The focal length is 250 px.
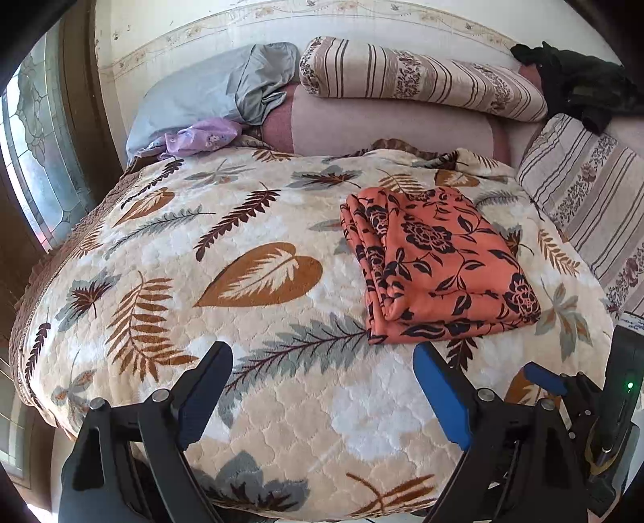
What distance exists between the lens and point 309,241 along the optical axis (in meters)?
0.356

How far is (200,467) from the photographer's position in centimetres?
15.2

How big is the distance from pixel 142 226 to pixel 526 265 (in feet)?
2.359

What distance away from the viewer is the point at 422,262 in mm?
250

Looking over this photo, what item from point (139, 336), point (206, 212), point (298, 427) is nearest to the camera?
point (298, 427)

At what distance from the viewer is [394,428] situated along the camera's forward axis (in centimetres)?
17.9

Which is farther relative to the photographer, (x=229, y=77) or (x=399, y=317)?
(x=229, y=77)

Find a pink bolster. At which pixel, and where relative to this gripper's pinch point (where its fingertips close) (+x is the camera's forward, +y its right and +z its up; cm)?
(387, 125), offset (43.0, 17.8, 44.3)

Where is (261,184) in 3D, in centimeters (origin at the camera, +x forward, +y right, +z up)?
(47.6, -12.4, 19.2)

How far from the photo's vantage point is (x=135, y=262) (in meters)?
0.322

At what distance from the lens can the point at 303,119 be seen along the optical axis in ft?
1.891

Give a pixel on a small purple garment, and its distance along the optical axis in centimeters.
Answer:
[201,137], 52.3 centimeters

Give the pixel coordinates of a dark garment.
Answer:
[580, 85]

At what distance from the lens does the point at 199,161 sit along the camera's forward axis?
565mm

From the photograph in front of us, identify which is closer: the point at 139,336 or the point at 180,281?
the point at 139,336

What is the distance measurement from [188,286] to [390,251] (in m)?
0.254

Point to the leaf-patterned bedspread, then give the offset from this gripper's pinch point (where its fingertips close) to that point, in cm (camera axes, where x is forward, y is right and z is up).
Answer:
[258, 282], offset (17.1, -7.8, 2.8)

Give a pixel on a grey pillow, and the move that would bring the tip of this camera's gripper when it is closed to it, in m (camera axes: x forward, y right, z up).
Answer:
(209, 89), offset (0.417, -0.347, 0.620)

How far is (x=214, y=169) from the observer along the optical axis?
54.2 cm

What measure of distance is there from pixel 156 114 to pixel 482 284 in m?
1.003

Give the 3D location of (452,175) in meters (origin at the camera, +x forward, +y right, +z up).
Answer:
(0.535, 0.340, 0.261)

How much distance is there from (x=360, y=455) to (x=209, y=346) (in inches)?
7.16
